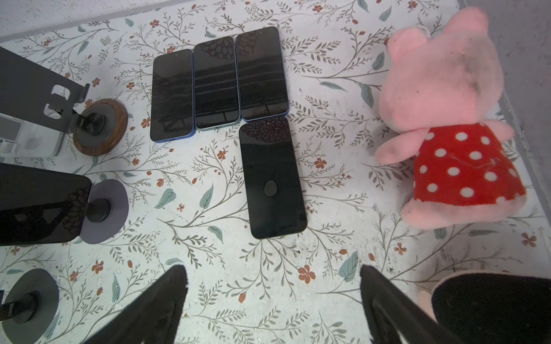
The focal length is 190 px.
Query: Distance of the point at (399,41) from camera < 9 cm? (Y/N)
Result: N
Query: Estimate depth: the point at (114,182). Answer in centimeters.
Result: 28.9 cm
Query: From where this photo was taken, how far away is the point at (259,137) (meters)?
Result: 0.267 m
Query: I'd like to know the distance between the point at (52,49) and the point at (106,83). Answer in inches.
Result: 6.7 in
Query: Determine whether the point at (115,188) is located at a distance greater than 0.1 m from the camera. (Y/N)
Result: Y
